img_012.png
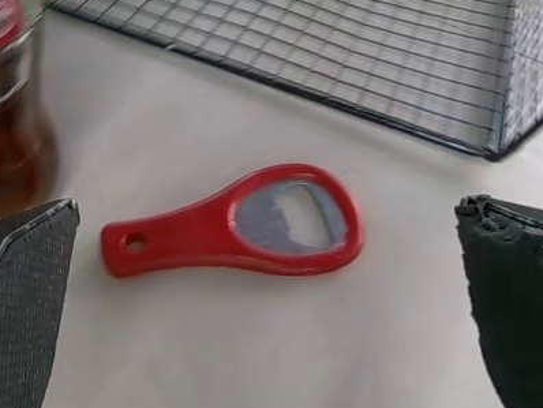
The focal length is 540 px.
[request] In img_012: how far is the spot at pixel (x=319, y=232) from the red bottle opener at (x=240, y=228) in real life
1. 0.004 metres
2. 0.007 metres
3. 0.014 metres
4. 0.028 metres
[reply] 4
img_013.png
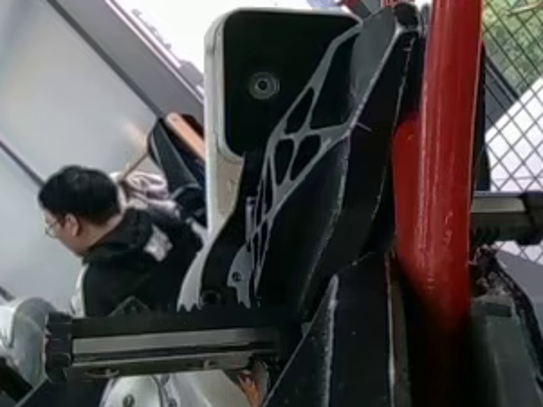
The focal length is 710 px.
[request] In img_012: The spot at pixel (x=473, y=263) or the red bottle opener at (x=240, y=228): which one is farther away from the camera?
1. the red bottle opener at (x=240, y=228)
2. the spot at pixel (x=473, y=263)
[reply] 1
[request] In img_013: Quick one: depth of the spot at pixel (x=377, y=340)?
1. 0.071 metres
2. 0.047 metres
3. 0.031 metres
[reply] 1
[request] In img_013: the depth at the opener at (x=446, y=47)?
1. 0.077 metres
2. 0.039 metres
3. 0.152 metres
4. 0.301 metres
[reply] 1
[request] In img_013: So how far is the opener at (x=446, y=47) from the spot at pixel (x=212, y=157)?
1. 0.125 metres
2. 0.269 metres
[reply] 1
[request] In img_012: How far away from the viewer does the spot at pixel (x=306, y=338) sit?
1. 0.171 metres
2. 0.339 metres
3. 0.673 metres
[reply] 1
